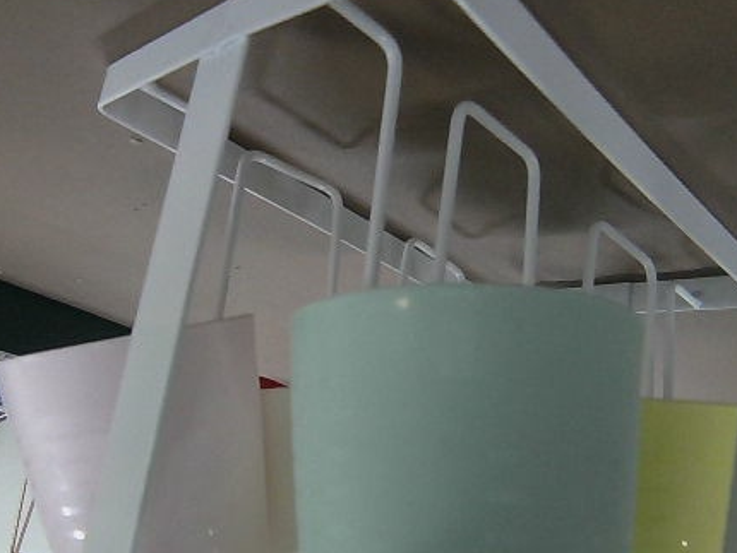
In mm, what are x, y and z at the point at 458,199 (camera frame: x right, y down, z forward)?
(34, -29, 306)

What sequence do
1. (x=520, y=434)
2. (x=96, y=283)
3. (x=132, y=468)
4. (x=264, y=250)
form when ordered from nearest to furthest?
(x=520, y=434), (x=132, y=468), (x=264, y=250), (x=96, y=283)

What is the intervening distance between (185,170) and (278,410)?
8.9 cm

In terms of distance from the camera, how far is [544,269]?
0.36 metres

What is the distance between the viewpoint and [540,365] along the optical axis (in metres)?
0.14

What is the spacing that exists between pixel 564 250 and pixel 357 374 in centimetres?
21.6

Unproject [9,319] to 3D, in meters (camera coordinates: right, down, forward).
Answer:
(-0.261, 0.031, 0.573)

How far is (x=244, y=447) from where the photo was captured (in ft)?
0.72

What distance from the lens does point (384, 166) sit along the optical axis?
18.8 centimetres

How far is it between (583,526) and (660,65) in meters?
0.12

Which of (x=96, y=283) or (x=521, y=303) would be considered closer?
(x=521, y=303)

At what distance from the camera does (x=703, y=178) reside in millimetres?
258

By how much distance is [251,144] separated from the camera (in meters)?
0.29

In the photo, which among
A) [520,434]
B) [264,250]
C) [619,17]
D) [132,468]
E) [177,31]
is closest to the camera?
[520,434]

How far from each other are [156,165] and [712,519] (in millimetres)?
234

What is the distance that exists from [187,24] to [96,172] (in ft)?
0.45

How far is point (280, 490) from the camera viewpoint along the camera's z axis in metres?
0.24

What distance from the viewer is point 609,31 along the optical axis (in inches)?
7.74

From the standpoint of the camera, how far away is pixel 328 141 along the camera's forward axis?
0.909 feet

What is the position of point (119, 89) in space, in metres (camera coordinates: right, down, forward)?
(-0.074, -0.055, 0.237)

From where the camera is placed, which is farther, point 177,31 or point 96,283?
point 96,283

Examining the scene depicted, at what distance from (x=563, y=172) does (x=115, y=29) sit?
14.9 cm

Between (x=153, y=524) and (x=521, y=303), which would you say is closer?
(x=521, y=303)
